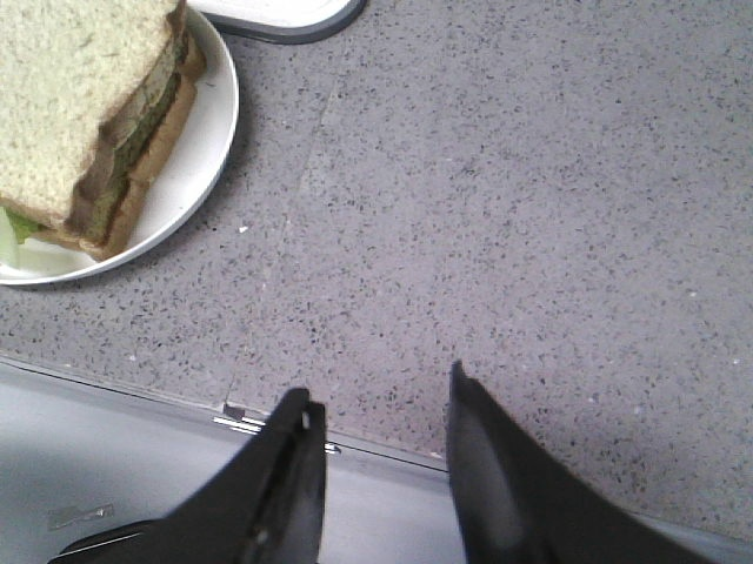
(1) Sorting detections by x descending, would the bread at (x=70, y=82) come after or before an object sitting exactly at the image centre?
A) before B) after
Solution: B) after
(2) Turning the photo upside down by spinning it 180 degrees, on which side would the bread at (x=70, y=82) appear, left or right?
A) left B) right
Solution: B) right
